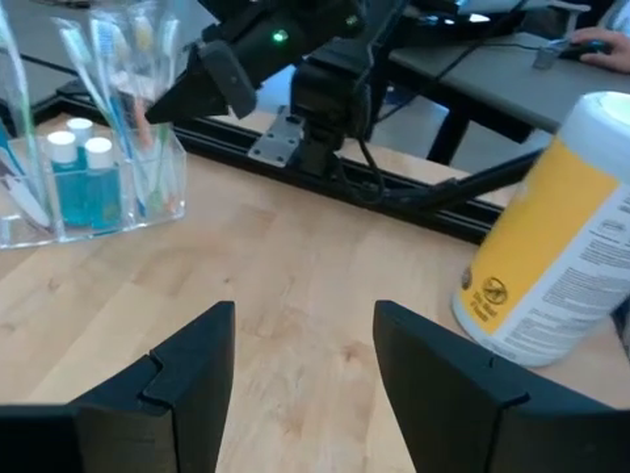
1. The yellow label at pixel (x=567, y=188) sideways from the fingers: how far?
right by 202 mm
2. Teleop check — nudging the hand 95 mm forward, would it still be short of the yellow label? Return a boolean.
true
